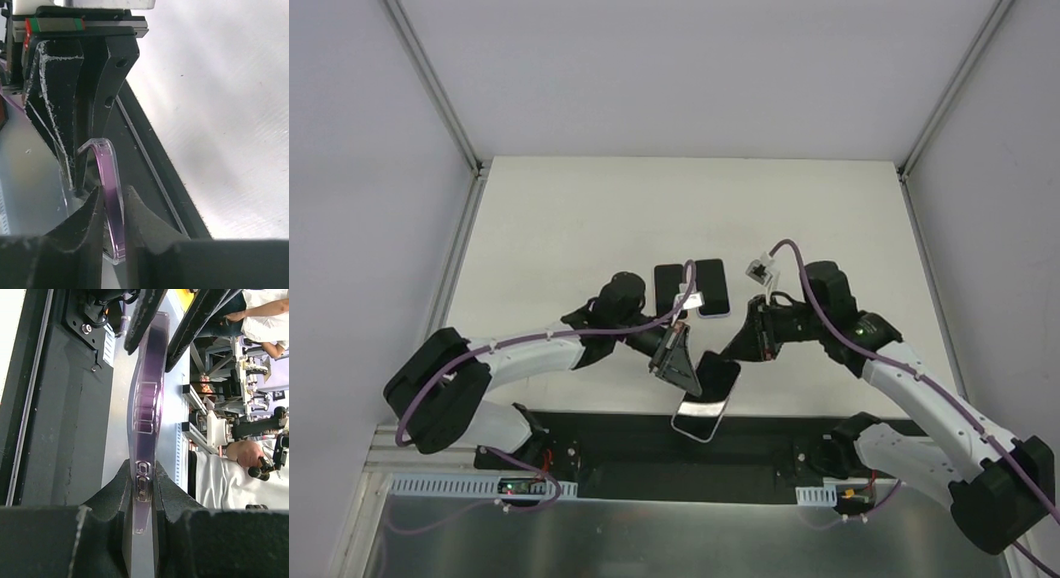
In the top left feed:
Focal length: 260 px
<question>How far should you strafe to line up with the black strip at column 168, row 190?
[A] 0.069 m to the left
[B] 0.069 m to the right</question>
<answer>B</answer>
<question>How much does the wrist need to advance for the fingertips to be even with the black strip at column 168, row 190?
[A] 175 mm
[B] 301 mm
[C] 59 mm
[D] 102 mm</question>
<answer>D</answer>
